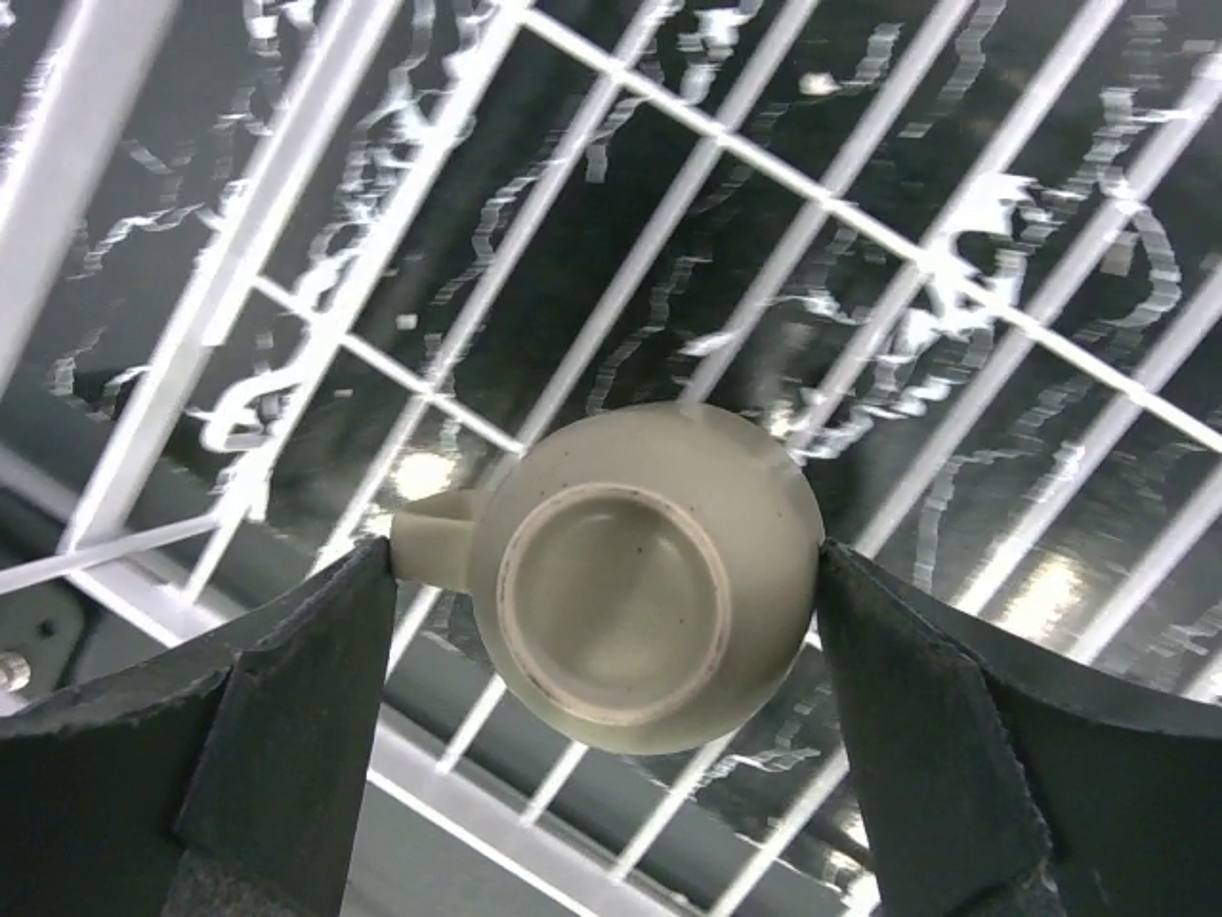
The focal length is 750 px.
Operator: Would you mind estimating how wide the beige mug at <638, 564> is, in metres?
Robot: 0.068 m
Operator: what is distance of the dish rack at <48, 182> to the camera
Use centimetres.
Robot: 12.0 cm
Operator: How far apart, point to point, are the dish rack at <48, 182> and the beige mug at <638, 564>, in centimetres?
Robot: 11.3 cm
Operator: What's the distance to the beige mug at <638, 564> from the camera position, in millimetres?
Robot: 119 mm
